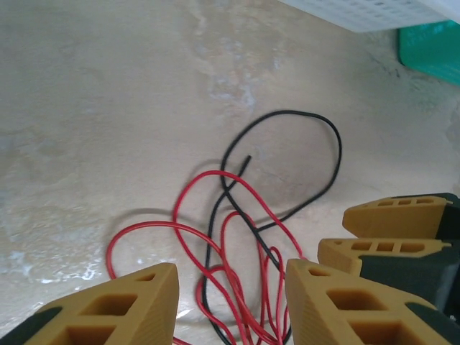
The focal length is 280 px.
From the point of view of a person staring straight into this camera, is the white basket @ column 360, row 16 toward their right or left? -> left
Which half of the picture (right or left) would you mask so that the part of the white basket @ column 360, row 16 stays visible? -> left
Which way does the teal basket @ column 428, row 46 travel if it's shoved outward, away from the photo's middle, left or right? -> right
